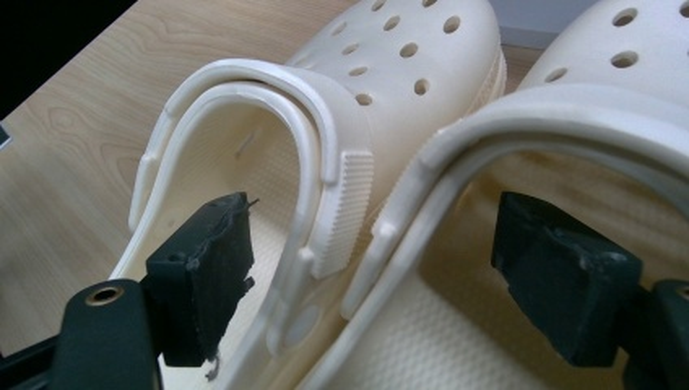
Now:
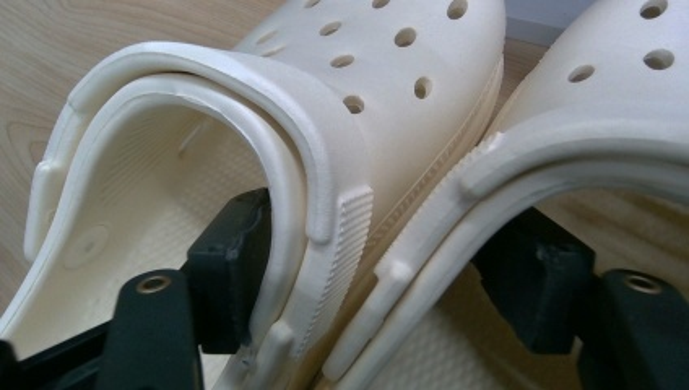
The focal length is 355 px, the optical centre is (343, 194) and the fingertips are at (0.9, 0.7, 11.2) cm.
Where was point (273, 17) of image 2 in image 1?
[308, 44]
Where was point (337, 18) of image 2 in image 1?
[355, 41]
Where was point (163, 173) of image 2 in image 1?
[224, 168]
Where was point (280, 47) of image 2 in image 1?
[312, 66]
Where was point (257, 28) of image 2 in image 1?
[295, 54]
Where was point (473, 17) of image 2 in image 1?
[465, 30]
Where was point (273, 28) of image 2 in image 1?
[307, 52]
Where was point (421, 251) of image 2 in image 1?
[401, 213]
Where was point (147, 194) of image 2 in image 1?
[212, 184]
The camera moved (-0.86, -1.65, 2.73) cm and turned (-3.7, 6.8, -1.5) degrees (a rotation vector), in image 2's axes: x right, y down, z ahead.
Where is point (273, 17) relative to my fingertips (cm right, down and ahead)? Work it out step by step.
Same point in image 1: (308, 44)
Lens distortion: small
With the camera's turn undone = (308, 44) rotated by (3.7, -6.8, 1.5) degrees = (267, 12)
Parallax in x = 267 - 273 = -6 px, too small to triangulate
Estimated depth ≈ 13.8 cm
Right of the camera = (x - centre x) · depth / focal length = (273 - 343) · 13.8 / 355 = -2.7 cm
Down from the camera = (y - centre y) · depth / focal length = (17 - 194) · 13.8 / 355 = -6.9 cm
From the fingertips = (right, down, depth) - fingertips = (-2.7, -6.9, 13.8) - (0.9, 0.7, 11.2) = (-3.6, -7.6, 2.6) cm
Between the fingers? no
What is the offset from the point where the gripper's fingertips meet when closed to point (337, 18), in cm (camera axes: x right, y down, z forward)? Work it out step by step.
Same point in image 1: (355, 41)
Lens distortion: small
With the camera's turn undone = (355, 41) rotated by (3.7, -6.8, 1.5) degrees = (317, 12)
Parallax in x = 317 - 337 = -20 px
Pixels from centre = 317 - 343 = -26 px
Depth = (focal length · move right - pixels from centre · move ahead) / parallax = (355 · (-0.86) - (-26) · 2.73) / (-20) = (-305.3 - (-70.98)) / (-20) = -234.32 / (-20) = 11.7 cm
Right of the camera = (x - centre x) · depth / focal length = (337 - 343) · 11.7 / 355 = -0.2 cm
Down from the camera = (y - centre y) · depth / focal length = (18 - 194) · 11.7 / 355 = -5.8 cm
From the fingertips = (right, down, depth) - fingertips = (-0.2, -5.8, 11.7) - (0.9, 0.7, 11.2) = (-1.1, -6.5, 0.5) cm
Between the fingers? no
